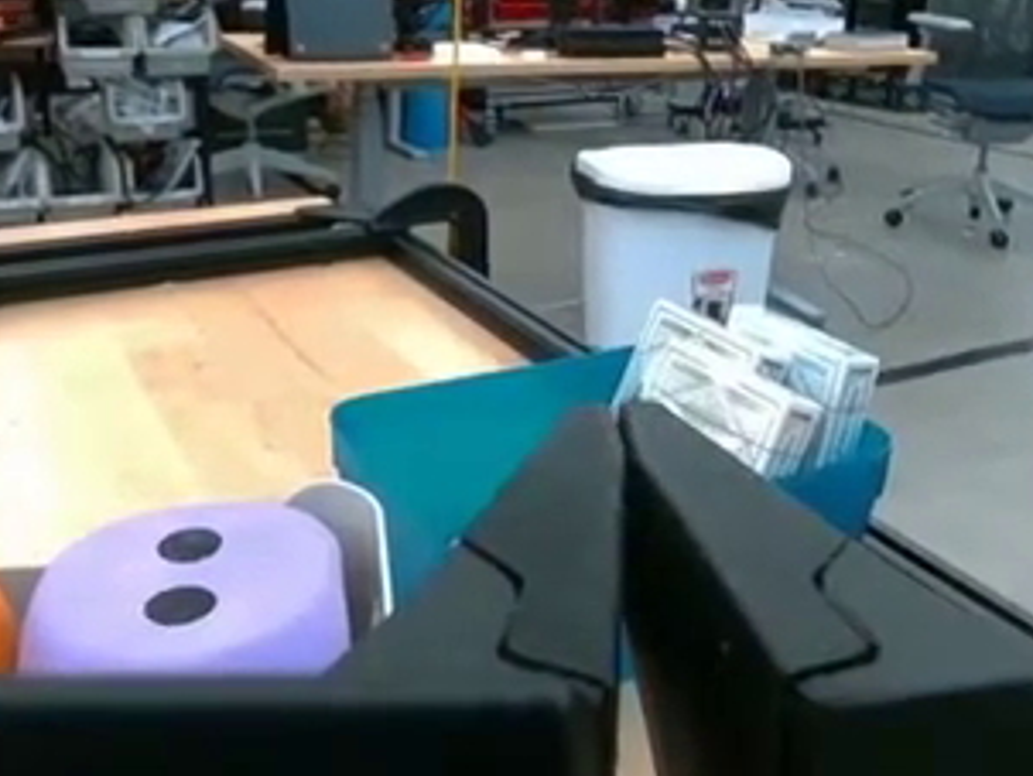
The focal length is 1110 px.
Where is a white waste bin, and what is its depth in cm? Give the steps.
Location: (682, 199)
Edges: (582, 250), (773, 233)
Size in pixels = √((773 − 582)² + (250 − 233)²) = 192 px
Real size ≈ 38.9 cm
Depth = focal length × real size / size in pixels = 1110 × 38.9 / 192 = 224.9 cm
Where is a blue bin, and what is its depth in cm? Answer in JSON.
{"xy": [439, 439], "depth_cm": 44.7}
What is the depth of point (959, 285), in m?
3.402
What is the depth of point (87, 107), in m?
2.283
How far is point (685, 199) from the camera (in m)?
2.185
